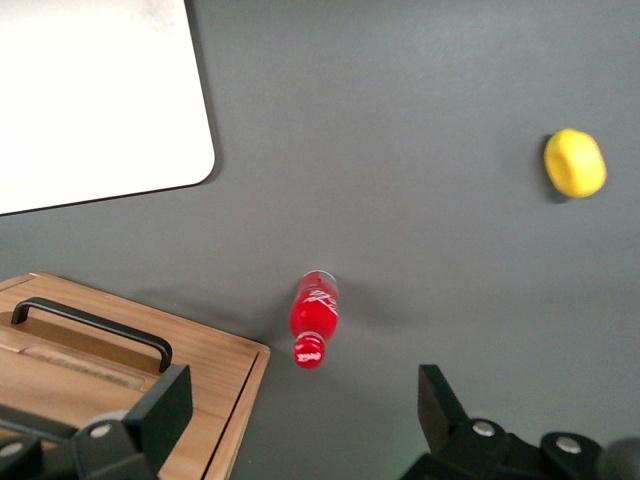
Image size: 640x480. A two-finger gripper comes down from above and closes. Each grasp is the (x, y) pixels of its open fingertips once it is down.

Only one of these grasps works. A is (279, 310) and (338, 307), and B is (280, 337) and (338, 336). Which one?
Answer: B

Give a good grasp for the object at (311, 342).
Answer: [[284, 339], [335, 344]]

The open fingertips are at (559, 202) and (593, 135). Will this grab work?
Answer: Yes

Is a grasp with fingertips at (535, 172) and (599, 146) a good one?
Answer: Yes

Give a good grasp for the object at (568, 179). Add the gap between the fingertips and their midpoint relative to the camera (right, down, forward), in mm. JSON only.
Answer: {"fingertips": [[569, 126], [569, 200]], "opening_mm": 90, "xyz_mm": [302, -94, 470]}

